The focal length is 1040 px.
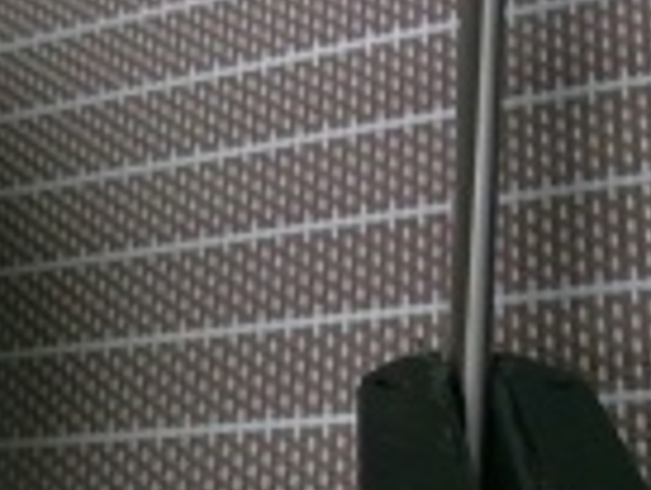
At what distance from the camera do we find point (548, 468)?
0.253 feet

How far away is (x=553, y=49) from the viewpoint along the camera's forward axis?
129 mm

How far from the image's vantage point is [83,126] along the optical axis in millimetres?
156

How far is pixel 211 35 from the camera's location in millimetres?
153

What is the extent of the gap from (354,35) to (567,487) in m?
0.083

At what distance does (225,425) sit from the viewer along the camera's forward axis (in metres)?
0.128

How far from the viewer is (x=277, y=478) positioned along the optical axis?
12.3cm

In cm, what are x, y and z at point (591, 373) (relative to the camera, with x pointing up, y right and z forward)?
(-1.4, 2.9, 11.2)

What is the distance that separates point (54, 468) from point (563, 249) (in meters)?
0.072

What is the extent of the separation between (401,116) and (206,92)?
1.20 inches

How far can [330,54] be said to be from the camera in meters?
0.143

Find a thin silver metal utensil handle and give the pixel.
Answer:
(477,88)

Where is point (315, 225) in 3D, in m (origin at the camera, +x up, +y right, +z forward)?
(0.002, -0.001, 0.134)

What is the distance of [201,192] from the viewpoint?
5.63 inches
